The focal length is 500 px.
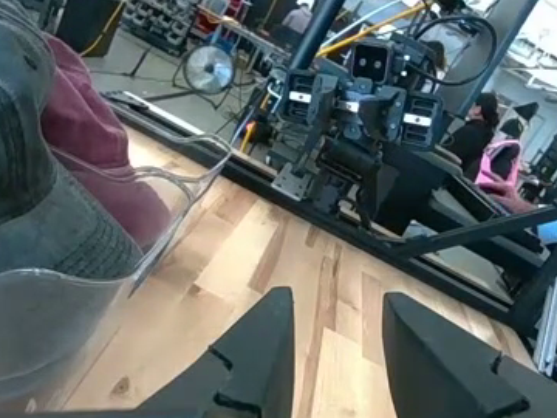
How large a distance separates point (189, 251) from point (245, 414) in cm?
36.3

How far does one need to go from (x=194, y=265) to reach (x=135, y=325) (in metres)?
0.090

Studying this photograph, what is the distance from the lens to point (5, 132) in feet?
0.837

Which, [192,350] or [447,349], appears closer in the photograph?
[447,349]

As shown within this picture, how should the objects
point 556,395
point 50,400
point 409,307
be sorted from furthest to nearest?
1. point 50,400
2. point 409,307
3. point 556,395

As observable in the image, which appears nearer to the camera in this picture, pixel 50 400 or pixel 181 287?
pixel 50 400

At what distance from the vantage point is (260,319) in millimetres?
88

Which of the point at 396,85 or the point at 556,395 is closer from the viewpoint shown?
the point at 556,395

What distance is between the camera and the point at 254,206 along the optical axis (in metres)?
0.537

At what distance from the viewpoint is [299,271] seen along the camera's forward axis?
46.1 centimetres

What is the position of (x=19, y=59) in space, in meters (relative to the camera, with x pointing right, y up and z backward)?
(-0.133, 0.076, -0.263)

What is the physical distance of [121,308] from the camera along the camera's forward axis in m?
0.327

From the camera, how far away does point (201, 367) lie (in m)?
0.070

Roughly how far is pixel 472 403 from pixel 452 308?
52.4cm

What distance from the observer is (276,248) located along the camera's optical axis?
1.575 ft

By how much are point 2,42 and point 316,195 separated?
405mm

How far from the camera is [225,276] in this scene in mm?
405

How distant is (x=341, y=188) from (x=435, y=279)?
15.6cm

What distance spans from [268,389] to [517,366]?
0.120 feet

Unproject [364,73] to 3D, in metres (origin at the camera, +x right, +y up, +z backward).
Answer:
(0.098, 0.154, -0.572)

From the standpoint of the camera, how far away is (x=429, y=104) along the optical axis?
0.549 m

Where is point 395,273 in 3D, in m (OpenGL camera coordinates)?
(0.130, -0.072, -0.551)

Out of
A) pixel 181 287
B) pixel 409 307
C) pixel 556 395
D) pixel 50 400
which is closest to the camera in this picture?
pixel 556 395
